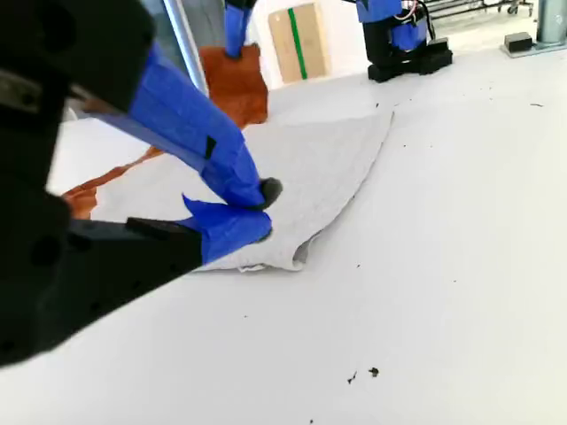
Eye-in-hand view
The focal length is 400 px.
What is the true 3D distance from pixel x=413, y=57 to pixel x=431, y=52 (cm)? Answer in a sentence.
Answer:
The Euclidean distance from pixel x=413, y=57 to pixel x=431, y=52 measures 2.4 centimeters.
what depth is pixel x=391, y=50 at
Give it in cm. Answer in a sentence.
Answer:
The camera sees pixel x=391, y=50 at a depth of 57.0 centimeters.
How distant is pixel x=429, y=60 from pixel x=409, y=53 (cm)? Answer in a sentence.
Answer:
distance from pixel x=409, y=53 to pixel x=429, y=60 is roughly 3.1 centimeters
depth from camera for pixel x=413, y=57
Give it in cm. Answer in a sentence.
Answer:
Along the camera's viewing axis, pixel x=413, y=57 is 56.6 centimeters out.
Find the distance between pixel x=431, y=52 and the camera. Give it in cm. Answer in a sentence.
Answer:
From the viewpoint of this photo, pixel x=431, y=52 is 56.1 centimeters away.
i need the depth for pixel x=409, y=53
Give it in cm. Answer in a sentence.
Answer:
The distance between the camera and pixel x=409, y=53 comes out to 56.5 centimeters.
